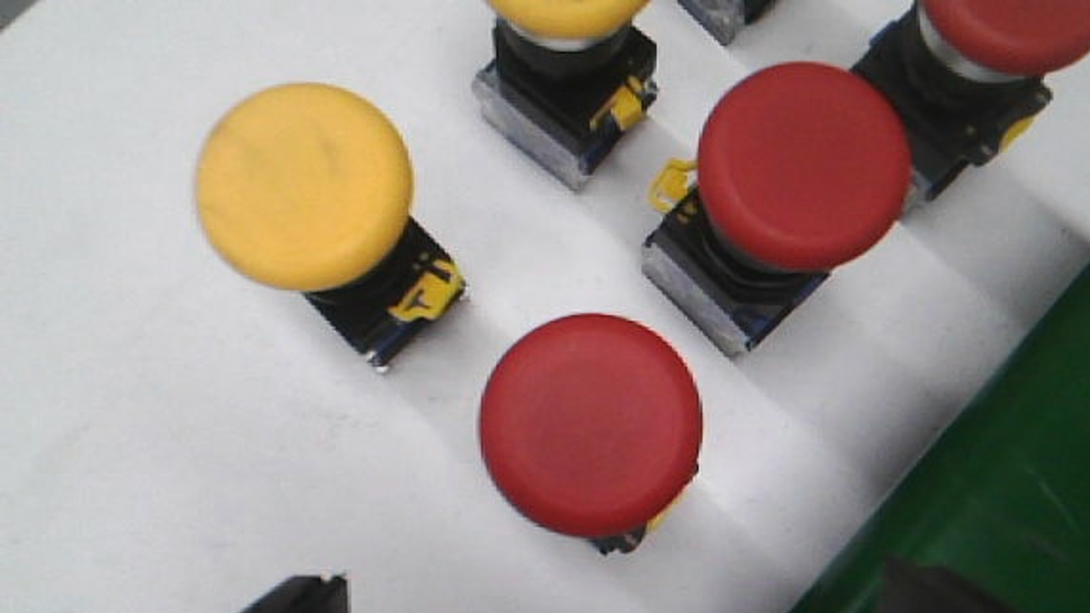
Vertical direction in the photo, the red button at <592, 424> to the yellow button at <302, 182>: up.
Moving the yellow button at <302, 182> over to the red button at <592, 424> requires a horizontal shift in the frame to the right.
